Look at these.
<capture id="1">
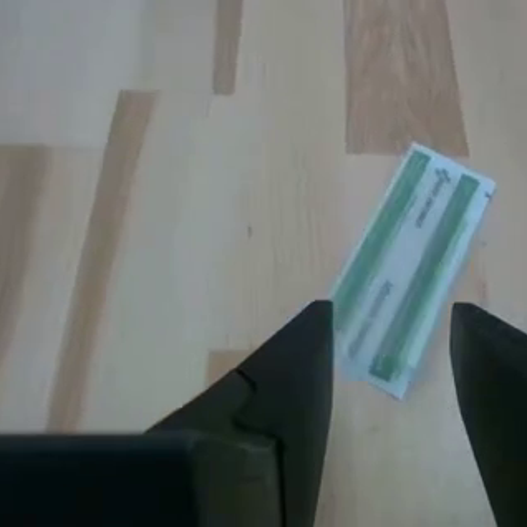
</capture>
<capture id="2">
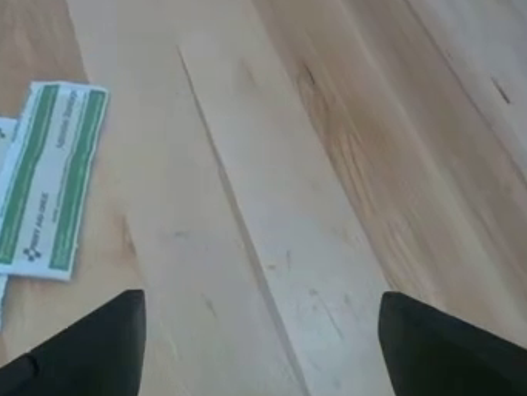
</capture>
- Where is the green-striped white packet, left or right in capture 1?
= right
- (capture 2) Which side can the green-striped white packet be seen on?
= left
